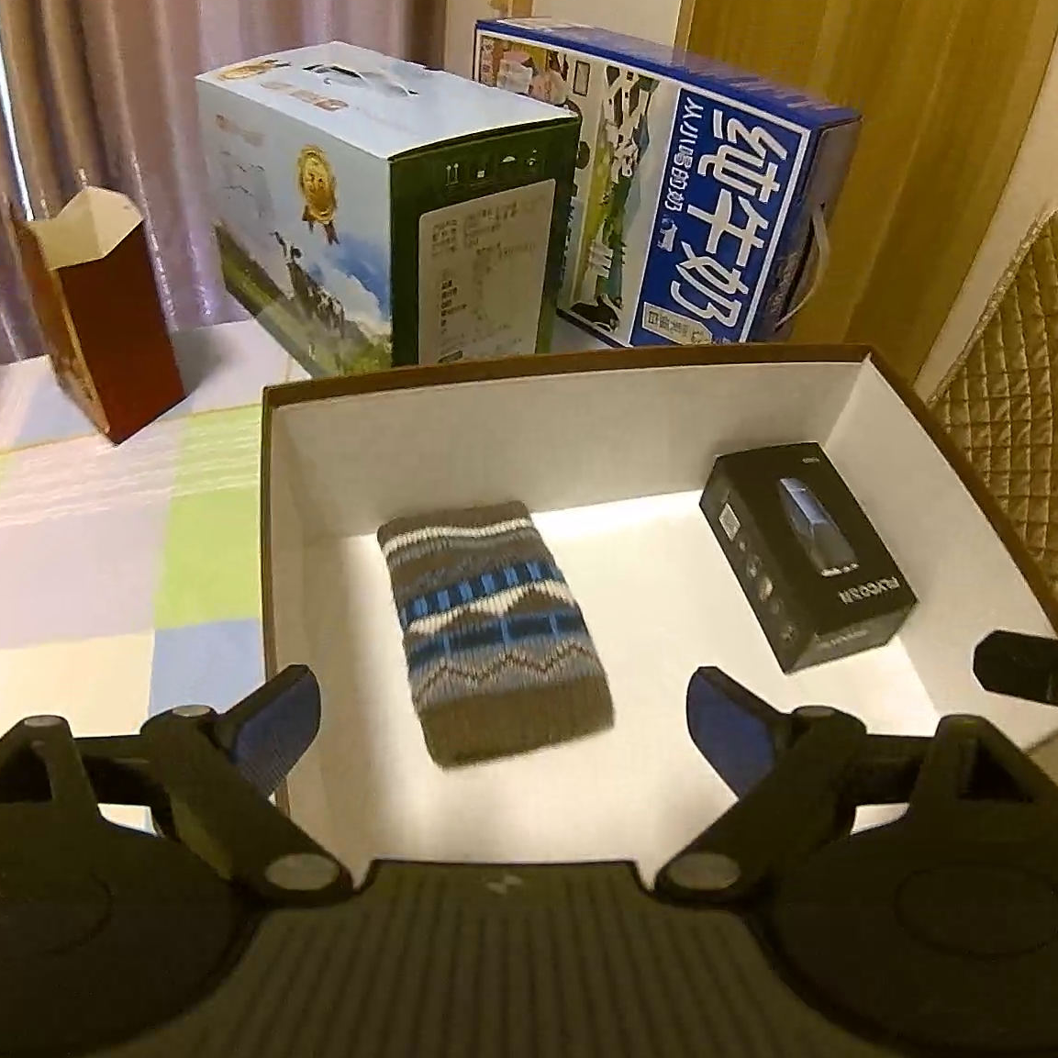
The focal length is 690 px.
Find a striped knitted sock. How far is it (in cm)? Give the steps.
Position in the image: (499, 650)
Opposite edges: (405, 648), (578, 609)
Span in the image = √((578 − 405)² + (648 − 609)²) = 177 px
Real span ≈ 8.7 cm
Depth = focal length × real span / span in the image = 690 × 8.7 / 177 = 33.9 cm
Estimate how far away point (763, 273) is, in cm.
39.3
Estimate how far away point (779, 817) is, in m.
0.07
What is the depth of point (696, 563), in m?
0.39
